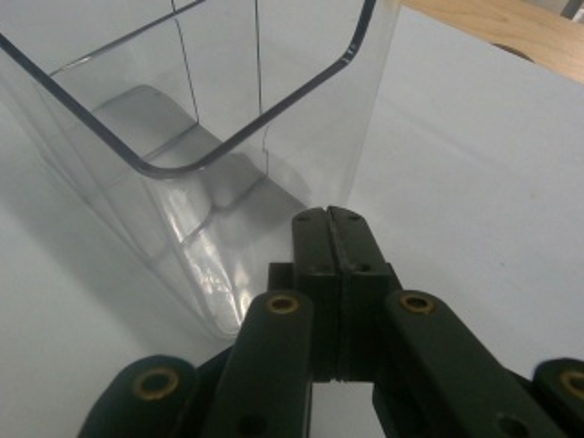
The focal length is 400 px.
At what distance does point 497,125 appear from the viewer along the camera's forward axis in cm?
18.6

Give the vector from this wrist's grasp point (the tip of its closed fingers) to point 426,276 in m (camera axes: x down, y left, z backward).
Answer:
(0.014, -0.040, -0.030)

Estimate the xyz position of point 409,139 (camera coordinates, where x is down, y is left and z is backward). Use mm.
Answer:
(-36, -53, -179)

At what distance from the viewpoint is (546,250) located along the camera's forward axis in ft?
0.49

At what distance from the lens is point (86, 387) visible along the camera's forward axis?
0.12m

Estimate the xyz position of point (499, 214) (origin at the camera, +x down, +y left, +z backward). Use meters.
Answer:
(-0.002, -0.082, -0.158)

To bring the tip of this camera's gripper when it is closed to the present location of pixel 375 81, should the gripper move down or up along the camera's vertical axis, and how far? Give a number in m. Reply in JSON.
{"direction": "up", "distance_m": 0.075}

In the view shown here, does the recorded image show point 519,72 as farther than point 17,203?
Yes

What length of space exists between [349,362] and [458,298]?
0.08m

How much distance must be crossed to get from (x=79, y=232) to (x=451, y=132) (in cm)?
16.4

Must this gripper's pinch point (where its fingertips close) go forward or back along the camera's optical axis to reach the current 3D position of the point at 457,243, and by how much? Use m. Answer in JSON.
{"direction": "forward", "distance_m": 0.038}

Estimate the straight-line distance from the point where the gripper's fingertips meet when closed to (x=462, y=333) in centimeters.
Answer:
5.4

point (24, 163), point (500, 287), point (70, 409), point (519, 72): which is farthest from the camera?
point (519, 72)

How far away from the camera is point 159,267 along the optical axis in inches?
5.20

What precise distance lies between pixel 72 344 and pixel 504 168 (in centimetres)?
17.9

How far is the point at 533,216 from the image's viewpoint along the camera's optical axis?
158mm

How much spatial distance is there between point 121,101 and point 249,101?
0.201ft

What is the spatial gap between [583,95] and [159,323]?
0.22 m

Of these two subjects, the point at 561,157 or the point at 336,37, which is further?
the point at 336,37

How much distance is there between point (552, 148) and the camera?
0.585 feet

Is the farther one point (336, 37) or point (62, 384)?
point (336, 37)

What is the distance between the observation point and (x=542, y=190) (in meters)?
0.17

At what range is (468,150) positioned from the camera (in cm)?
17.7

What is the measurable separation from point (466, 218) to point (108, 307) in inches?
5.37

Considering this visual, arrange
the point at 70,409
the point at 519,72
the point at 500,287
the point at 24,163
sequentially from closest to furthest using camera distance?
the point at 70,409, the point at 500,287, the point at 24,163, the point at 519,72

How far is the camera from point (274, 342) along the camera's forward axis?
6.1 centimetres

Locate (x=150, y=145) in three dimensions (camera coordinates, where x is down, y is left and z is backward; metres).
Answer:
(-0.033, 0.062, -0.174)
